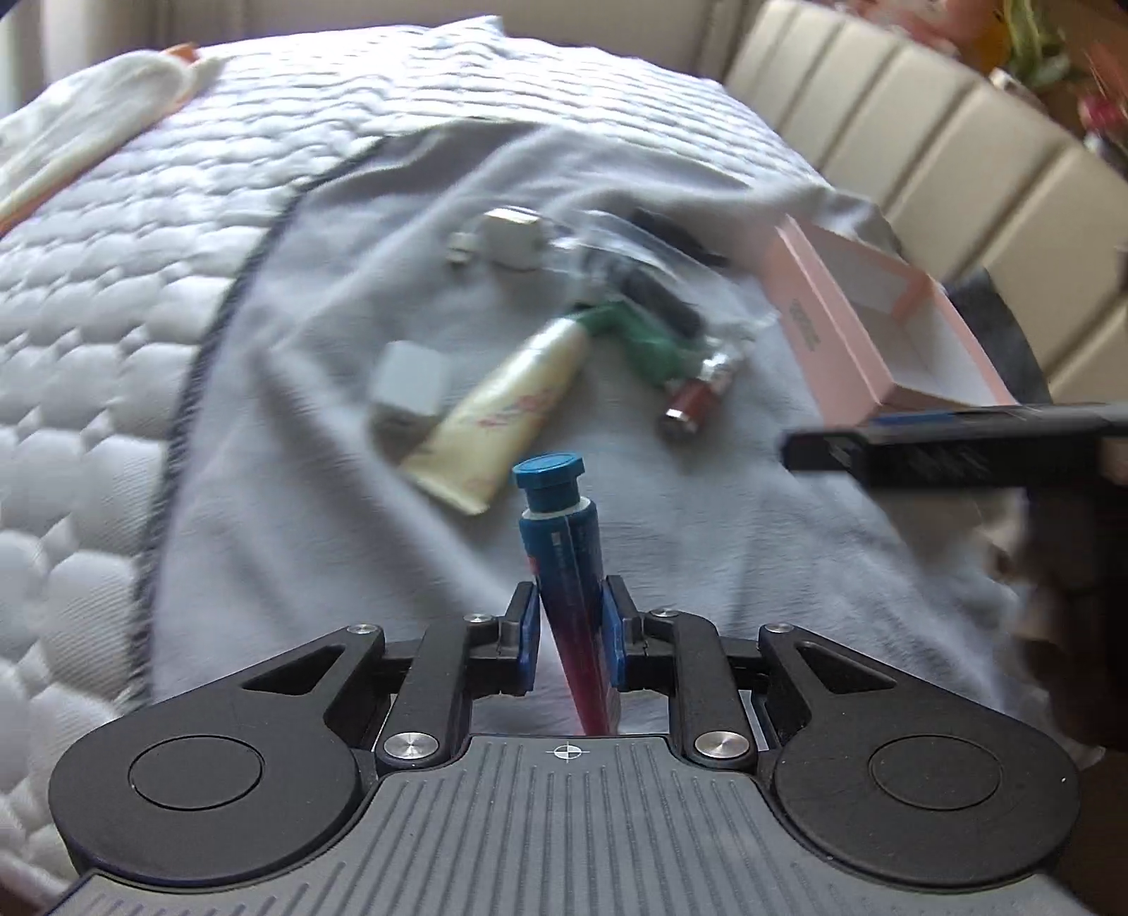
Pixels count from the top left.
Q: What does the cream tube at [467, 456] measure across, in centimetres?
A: 4.0 centimetres.
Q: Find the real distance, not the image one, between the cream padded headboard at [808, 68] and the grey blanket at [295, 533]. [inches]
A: 45.2 inches.
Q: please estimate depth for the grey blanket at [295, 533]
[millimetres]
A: 210 millimetres.
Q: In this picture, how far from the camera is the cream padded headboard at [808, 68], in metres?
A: 0.741 metres.
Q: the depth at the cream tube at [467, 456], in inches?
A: 9.7 inches.
